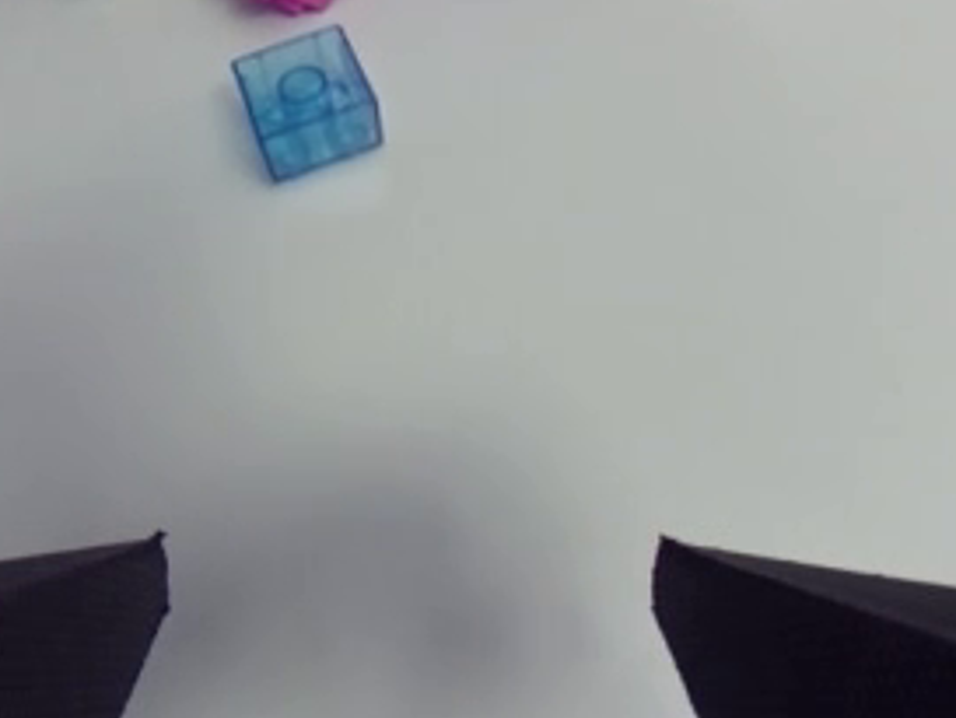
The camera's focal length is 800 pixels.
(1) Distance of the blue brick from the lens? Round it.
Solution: about 8 inches
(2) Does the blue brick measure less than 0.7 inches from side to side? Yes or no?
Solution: no
